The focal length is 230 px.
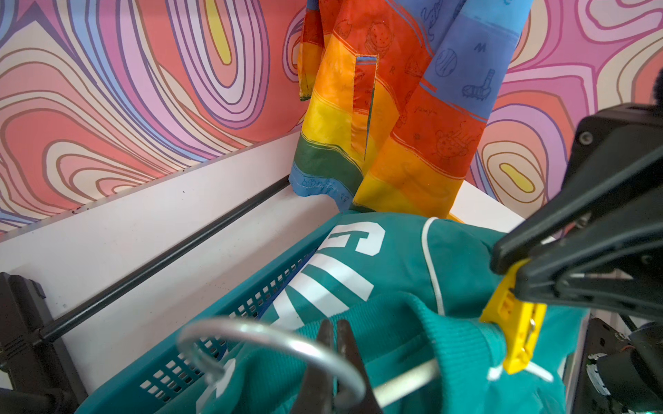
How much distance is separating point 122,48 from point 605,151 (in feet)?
1.88

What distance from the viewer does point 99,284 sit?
0.34 m

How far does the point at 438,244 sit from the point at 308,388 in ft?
0.53

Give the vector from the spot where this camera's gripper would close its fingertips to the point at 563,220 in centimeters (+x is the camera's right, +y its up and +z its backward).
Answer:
(9.9, 4.4, -0.4)

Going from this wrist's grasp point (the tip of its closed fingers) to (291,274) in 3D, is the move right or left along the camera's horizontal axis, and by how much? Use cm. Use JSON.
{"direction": "left", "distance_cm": 5.4}

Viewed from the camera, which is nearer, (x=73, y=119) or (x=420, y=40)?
(x=420, y=40)

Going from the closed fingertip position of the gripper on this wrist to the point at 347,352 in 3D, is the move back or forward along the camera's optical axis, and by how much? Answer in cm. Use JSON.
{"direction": "back", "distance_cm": 2.0}

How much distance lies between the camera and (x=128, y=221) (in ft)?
1.36

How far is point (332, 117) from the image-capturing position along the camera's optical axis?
0.30m

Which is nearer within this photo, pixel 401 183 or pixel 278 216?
pixel 401 183

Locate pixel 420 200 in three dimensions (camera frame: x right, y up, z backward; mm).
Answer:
(101, 3, -269)

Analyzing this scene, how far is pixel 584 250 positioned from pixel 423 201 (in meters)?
0.18

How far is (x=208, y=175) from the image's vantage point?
1.683 ft

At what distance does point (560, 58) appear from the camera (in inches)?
17.77

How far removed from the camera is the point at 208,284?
1.184 feet

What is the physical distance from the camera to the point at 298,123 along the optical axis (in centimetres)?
70.5

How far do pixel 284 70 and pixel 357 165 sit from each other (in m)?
0.38

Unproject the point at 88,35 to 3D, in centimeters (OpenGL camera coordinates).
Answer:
(-35.8, 23.2, -34.0)

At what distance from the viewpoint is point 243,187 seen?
19.89 inches

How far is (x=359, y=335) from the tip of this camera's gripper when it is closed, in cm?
5.0

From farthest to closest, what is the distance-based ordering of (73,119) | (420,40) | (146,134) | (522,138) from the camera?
(522,138)
(146,134)
(73,119)
(420,40)

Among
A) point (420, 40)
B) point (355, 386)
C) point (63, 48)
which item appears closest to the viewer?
point (355, 386)

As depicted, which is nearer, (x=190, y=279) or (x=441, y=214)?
(x=441, y=214)

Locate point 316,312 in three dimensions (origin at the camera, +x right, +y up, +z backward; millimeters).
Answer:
(-13, -79, -180)

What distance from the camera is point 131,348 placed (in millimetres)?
297

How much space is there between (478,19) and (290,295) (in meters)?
0.24

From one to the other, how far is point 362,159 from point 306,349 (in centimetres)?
29.0
